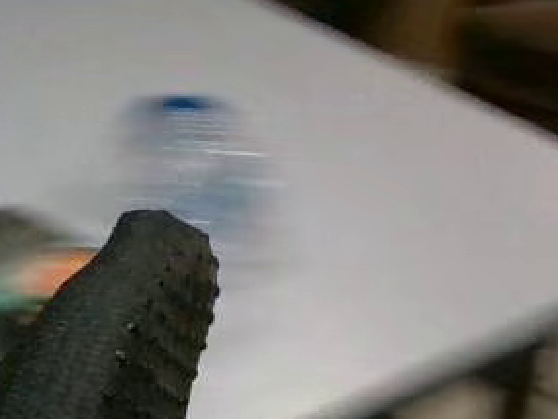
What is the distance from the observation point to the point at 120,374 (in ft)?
0.229

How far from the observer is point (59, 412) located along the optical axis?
6.4 cm

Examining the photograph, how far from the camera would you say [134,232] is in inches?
3.65

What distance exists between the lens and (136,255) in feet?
0.284

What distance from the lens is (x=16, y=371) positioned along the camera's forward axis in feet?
0.223

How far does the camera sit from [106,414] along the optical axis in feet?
0.219

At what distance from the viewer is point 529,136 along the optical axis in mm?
483

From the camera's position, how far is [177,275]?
3.53 inches

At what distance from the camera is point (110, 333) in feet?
0.237
